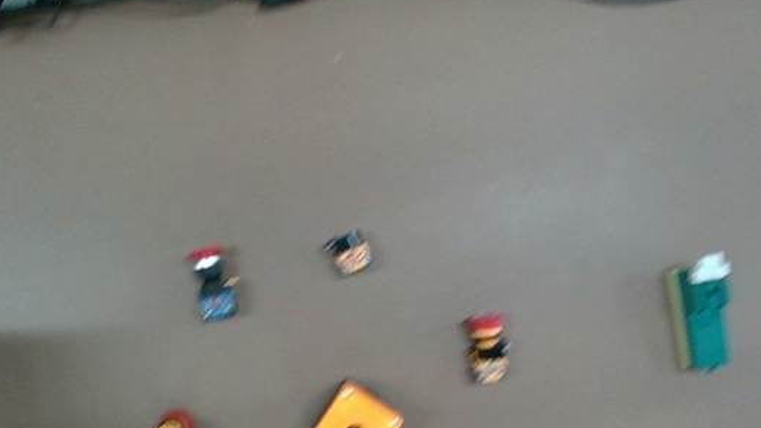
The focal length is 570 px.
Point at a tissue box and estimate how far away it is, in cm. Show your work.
Position in the image: (701, 320)
Endpoints: (698, 260), (698, 370)
Size in pixels = 370 - 260 = 110 px
Physical size ≈ 13.0 cm
Depth = focal length × physical size / size in pixels = 570 × 13.0 / 110 = 67.4 cm
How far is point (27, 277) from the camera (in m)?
0.636
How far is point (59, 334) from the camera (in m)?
0.639
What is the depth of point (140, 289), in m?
0.644
